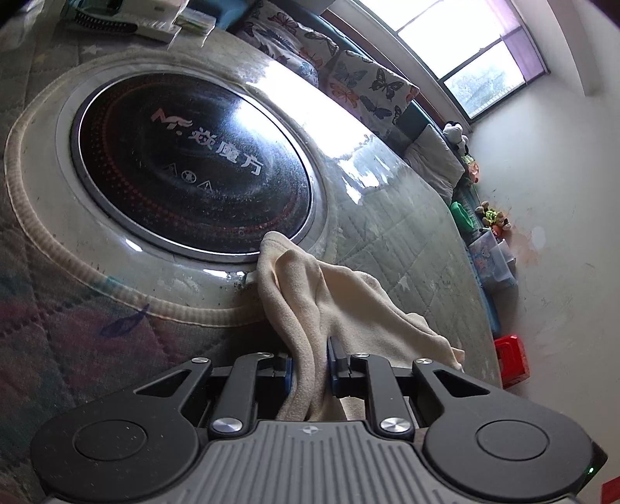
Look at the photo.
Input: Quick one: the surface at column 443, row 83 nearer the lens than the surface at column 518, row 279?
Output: No
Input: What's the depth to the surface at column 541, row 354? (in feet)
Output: The surface at column 541, row 354 is at a depth of 4.9 feet.
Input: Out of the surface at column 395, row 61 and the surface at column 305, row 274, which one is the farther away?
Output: Between the surface at column 395, row 61 and the surface at column 305, row 274, the one lying at greater depth is the surface at column 395, row 61.
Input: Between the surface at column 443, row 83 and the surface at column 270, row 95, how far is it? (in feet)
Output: From the surface at column 270, row 95 to the surface at column 443, row 83 it is 9.7 feet.
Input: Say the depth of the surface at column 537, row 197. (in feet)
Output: In this image, the depth of the surface at column 537, row 197 is roughly 6.1 feet.
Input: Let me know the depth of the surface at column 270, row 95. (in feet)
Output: From the lens, the surface at column 270, row 95 is about 1.1 feet away.
